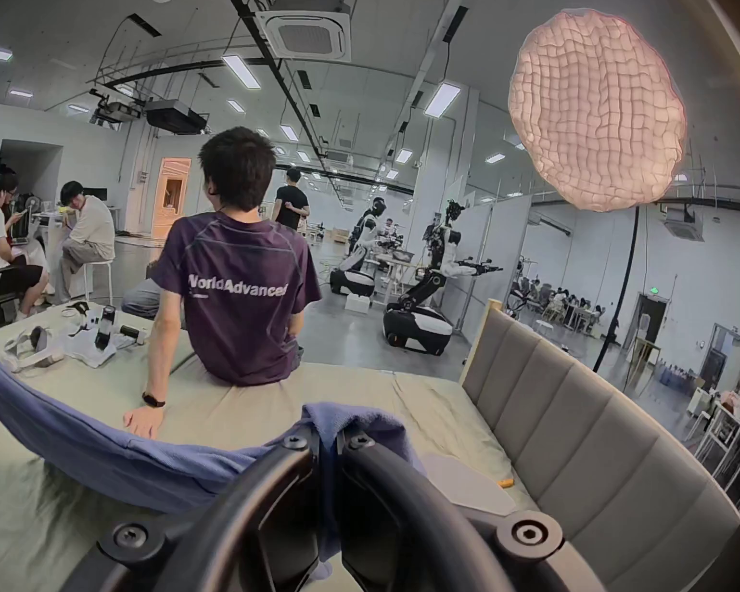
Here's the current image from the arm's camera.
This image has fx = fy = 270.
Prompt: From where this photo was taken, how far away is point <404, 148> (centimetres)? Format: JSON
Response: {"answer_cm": 637.6}

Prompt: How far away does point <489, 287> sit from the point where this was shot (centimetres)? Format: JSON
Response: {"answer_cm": 295.4}

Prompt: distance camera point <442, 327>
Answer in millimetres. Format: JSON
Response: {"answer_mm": 2680}

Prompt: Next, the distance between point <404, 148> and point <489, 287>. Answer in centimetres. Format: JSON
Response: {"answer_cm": 503.5}

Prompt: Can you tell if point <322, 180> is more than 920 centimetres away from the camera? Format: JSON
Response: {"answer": false}

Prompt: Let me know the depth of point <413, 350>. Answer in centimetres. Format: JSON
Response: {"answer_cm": 269.0}

